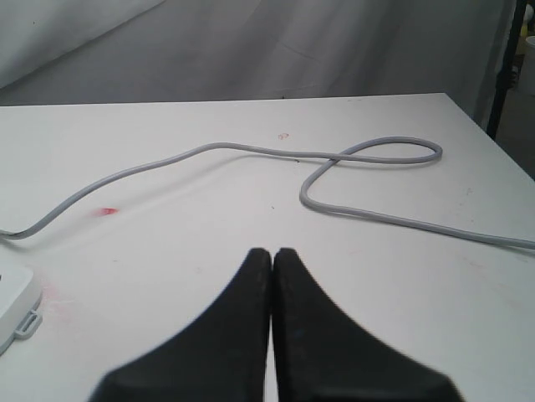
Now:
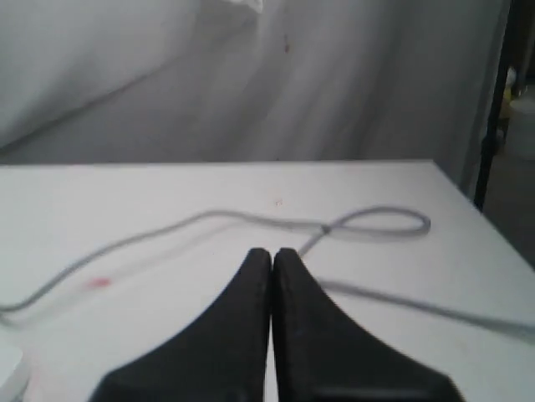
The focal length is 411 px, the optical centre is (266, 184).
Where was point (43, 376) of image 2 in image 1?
[53, 296]
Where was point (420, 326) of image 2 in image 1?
[430, 247]
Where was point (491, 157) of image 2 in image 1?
[504, 92]
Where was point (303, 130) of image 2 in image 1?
[310, 67]
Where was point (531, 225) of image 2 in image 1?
out of view
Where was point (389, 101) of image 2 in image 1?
[400, 34]
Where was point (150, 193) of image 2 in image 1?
[153, 128]
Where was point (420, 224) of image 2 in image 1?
[432, 153]
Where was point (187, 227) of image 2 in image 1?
[192, 159]
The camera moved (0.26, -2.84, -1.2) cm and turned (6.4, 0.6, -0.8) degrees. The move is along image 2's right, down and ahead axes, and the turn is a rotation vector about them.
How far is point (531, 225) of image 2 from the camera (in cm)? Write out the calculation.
Match in image 1: out of view, so can't triangulate
Depth by eye ≈ 111.6 cm
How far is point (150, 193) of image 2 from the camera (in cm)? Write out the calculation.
Match in image 1: (153, 128)
Lens distortion: small
With the camera's turn undone = (153, 128) rotated by (-6.4, -0.6, 0.8) degrees = (150, 173)
Shift in y = 173 - 193 = -20 px
Pixels from centre = 173 - 184 = -11 px
Depth = (focal length × move down - pixels from centre × move ahead) / shift = (411 × (-2.84) - (-11) × (-1.2)) / (-20) = (-1167.24 - 13.2) / (-20) = -1180.44 / (-20) = 59.0 cm
